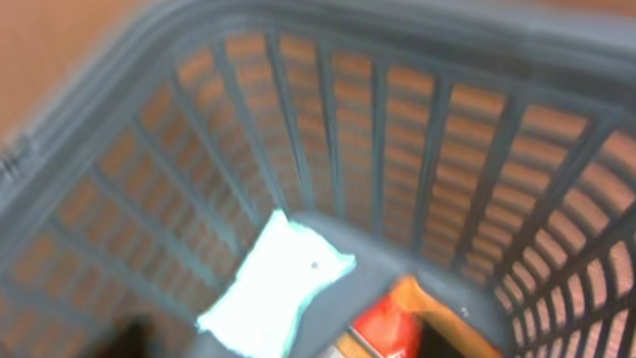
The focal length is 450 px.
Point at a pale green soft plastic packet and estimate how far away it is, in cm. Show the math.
Pixel: (293, 264)
Opposite edges: (236, 352), (315, 232)
Apparent span = sqrt((315 - 236)^2 + (352 - 232)^2) = 144 px
Real span: about 12.9 cm
Distance from the camera = focal length * real span / apparent span = 450 * 12.9 / 144 = 40.3 cm
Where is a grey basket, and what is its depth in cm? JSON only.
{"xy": [481, 123], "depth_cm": 23.0}
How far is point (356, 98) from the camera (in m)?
0.269
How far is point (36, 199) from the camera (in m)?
0.224
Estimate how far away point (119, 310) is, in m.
0.302
